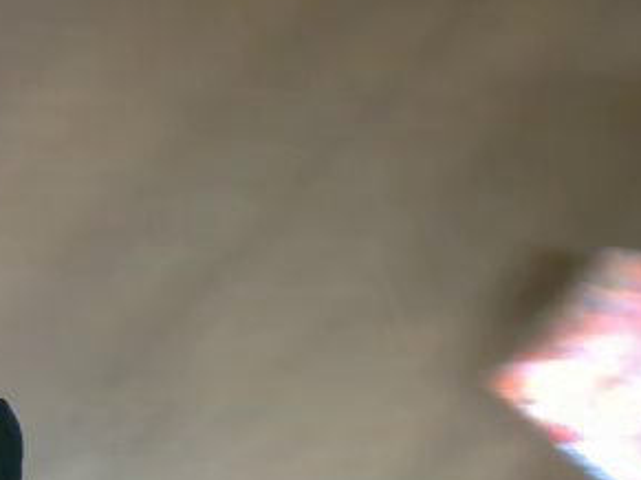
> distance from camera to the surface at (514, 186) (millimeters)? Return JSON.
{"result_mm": 247}
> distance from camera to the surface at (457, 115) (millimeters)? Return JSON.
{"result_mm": 256}
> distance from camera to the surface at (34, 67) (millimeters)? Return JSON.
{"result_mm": 281}
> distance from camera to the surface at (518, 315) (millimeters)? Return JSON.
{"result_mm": 235}
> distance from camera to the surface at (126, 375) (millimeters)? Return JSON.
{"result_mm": 245}
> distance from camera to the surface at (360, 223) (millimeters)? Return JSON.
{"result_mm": 250}
